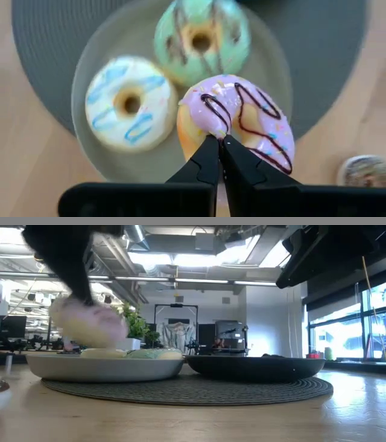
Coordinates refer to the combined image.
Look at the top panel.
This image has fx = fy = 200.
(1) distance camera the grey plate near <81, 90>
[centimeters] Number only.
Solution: 17.4
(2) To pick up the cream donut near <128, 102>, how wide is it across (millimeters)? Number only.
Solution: 74
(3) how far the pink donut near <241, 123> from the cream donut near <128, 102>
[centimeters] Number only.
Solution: 10.0
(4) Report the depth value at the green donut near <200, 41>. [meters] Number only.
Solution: 0.170
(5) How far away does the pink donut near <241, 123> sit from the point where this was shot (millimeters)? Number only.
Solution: 122
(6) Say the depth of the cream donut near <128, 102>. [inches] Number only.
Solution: 6.6
